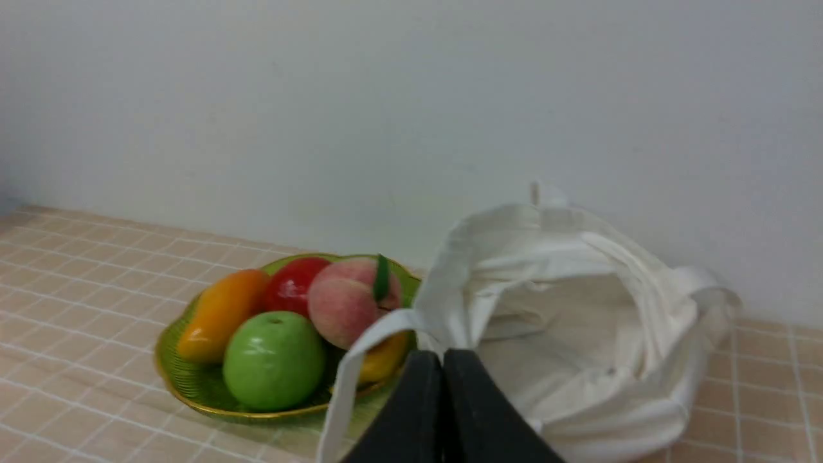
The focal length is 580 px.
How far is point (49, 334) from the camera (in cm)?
64.7
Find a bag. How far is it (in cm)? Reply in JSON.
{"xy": [593, 326], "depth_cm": 57.4}
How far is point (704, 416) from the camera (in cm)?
47.4
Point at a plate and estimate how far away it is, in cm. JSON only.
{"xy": [193, 380], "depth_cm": 52.2}
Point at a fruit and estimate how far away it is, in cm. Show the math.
Pixel: (275, 352)
Opposite edges: (225, 361), (325, 361)
Apparent size = 325 - 225 = 100 px
Actual size ≈ 8.1 cm
Distance = focal length * actual size / apparent size = 580 * 8.1 / 100 = 47.0 cm
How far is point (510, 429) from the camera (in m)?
0.084
